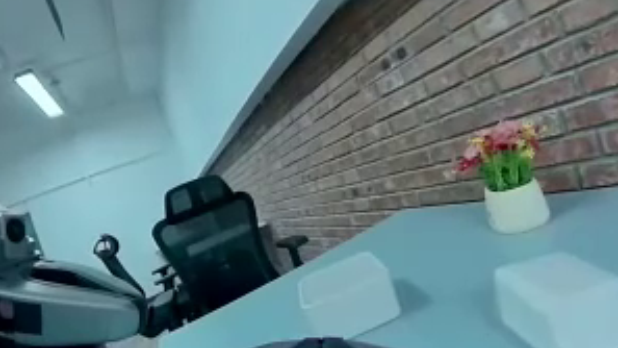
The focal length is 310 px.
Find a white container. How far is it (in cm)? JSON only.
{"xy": [348, 299], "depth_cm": 39.4}
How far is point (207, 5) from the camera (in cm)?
152.7
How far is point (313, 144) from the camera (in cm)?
136.9
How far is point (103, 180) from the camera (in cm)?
374.8
